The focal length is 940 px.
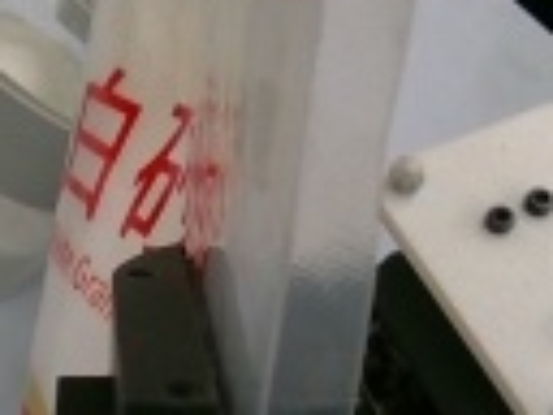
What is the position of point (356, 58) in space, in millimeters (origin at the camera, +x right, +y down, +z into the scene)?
(5, -10, 69)

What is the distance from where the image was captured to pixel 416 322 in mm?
172

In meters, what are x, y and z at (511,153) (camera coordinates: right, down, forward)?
(0.036, -0.008, 0.159)

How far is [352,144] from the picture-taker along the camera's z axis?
7.0 cm

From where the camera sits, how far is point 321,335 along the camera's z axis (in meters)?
0.072

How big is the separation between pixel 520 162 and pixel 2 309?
0.188 m

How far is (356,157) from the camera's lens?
70mm

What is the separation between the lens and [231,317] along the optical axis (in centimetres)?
8.7

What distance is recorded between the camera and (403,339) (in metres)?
0.172

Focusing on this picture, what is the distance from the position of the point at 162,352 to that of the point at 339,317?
24 mm

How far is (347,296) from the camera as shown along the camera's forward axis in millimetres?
71

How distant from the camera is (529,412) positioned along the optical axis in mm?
138

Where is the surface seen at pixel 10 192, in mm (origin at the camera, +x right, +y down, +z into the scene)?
(-67, -4, 231)

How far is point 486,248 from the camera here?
150mm
